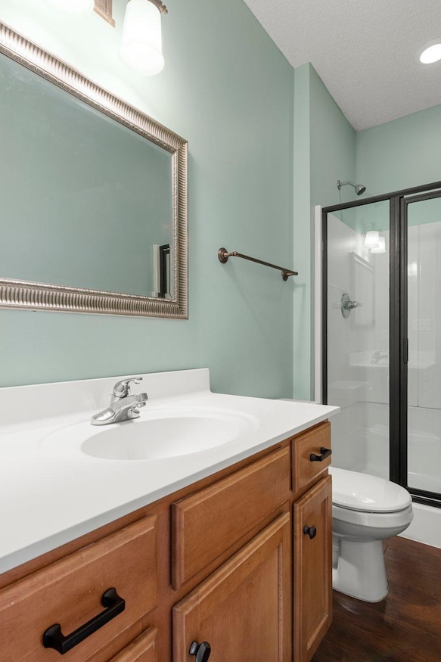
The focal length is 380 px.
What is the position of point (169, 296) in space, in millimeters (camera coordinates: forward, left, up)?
(1323, 180, 117)

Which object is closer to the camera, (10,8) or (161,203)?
(10,8)

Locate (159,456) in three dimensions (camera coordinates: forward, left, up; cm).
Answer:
(98, 16, -33)

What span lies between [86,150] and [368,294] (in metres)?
1.75

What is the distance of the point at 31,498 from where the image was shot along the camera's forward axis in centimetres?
48

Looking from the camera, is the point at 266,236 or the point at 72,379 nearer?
the point at 72,379

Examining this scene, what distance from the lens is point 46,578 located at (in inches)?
15.9

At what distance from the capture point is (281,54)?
2.12 metres

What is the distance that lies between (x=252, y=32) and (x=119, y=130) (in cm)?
116

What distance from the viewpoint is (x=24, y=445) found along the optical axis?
73 cm

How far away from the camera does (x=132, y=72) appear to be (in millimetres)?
1212

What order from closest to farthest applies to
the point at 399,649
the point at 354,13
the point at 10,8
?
the point at 10,8, the point at 399,649, the point at 354,13

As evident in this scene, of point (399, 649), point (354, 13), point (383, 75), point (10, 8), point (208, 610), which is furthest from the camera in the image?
point (383, 75)

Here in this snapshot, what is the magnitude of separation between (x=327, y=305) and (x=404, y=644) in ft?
5.20

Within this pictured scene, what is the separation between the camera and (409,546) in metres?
1.88

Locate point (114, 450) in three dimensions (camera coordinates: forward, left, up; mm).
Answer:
(873, 248, -280)

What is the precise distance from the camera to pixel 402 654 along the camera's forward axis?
1.21m

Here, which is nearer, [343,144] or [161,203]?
[161,203]

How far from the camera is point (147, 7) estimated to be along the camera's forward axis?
1.12 metres

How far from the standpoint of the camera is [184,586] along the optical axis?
0.60m

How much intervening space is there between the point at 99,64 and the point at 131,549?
4.09ft

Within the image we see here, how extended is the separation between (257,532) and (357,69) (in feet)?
8.49

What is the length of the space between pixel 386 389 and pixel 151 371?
1515mm
